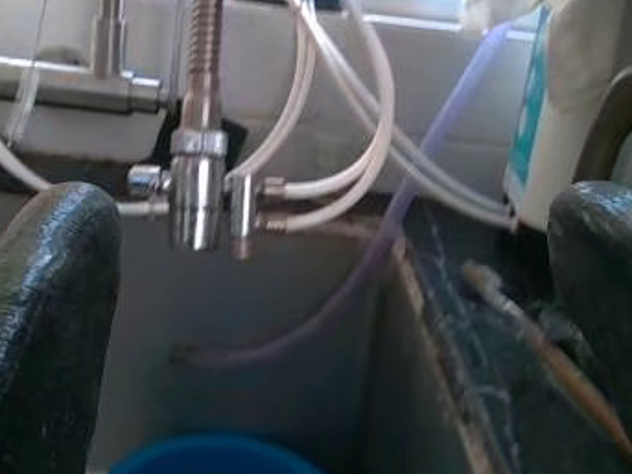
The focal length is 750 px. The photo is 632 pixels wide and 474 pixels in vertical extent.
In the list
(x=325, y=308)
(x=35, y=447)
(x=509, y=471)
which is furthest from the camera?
(x=325, y=308)

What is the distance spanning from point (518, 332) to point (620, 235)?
283 millimetres

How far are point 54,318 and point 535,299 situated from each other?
1.133ft

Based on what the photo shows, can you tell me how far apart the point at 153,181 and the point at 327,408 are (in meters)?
0.261

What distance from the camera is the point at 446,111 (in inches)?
18.93

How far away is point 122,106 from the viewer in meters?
0.469

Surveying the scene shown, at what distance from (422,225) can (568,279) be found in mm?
381

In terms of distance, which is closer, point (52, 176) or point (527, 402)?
point (527, 402)

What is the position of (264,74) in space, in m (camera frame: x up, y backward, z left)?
(0.113, -0.505, 0.036)

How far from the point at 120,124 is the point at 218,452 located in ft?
0.774

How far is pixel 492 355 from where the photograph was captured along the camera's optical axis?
1.118ft

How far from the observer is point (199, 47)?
315 millimetres

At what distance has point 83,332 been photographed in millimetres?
80

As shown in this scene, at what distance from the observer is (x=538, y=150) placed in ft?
1.359

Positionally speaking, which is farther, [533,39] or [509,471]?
[533,39]

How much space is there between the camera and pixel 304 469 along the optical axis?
50.8 centimetres

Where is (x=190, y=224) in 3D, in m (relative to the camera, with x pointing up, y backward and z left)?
(0.006, -0.317, 0.054)

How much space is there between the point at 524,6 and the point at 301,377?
28.3cm

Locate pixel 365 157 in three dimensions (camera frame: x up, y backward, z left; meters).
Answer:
(0.037, -0.344, -0.022)

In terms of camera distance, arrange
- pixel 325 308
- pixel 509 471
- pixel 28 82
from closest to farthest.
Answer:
pixel 509 471 < pixel 28 82 < pixel 325 308

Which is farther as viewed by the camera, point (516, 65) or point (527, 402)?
point (516, 65)

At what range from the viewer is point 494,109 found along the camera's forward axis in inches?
19.29

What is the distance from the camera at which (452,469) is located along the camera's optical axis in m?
0.296
